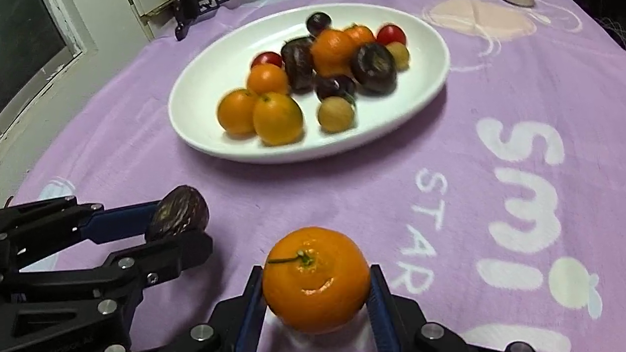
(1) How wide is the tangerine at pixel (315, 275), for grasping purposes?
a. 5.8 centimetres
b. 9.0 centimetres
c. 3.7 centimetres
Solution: c
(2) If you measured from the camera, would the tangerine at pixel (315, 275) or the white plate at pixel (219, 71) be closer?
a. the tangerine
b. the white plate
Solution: a
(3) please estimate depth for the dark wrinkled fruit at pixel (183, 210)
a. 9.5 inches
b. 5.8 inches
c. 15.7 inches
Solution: b
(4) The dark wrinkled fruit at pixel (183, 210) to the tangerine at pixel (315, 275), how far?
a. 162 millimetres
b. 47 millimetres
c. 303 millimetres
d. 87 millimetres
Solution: d
